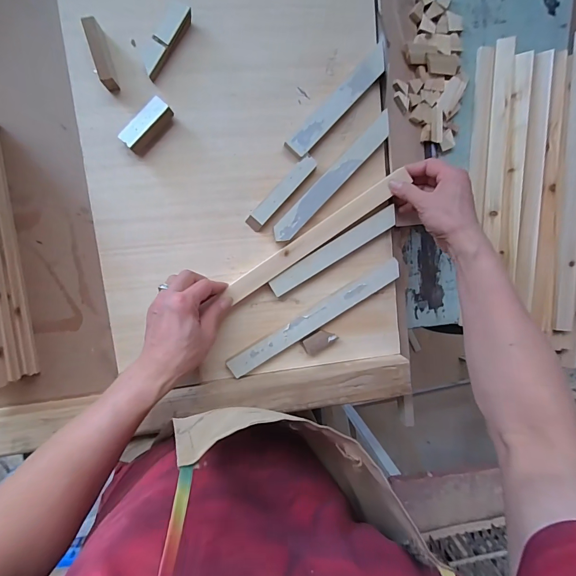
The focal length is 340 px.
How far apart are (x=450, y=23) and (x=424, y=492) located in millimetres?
873

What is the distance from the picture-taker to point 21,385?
483 millimetres

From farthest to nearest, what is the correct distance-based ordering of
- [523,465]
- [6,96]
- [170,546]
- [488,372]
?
[6,96]
[488,372]
[523,465]
[170,546]

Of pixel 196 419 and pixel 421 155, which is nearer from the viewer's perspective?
pixel 196 419

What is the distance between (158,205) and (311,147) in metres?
0.231

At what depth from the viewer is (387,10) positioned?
1.642 ft

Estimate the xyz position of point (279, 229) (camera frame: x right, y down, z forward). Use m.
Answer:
(-0.012, -0.083, 0.485)

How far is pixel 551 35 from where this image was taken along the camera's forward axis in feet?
1.859

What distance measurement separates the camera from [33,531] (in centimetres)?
30.8

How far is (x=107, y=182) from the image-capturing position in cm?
47.0

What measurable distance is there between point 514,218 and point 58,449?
0.688 m

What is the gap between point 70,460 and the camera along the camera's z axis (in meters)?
0.333

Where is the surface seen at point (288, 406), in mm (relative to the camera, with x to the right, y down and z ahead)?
(0, 170, 488)

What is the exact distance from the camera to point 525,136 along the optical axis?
1.775 feet

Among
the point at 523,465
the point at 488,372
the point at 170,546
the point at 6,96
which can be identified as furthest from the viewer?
the point at 6,96

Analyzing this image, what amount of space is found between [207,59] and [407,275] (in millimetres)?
439

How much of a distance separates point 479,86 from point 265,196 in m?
0.401

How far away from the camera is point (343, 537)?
0.835 feet

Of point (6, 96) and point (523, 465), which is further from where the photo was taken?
point (6, 96)

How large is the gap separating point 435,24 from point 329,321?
48.9 cm

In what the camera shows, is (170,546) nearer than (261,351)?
Yes

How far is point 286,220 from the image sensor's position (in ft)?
1.592

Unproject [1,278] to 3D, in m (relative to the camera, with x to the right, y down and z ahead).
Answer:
(-0.367, -0.012, 0.437)
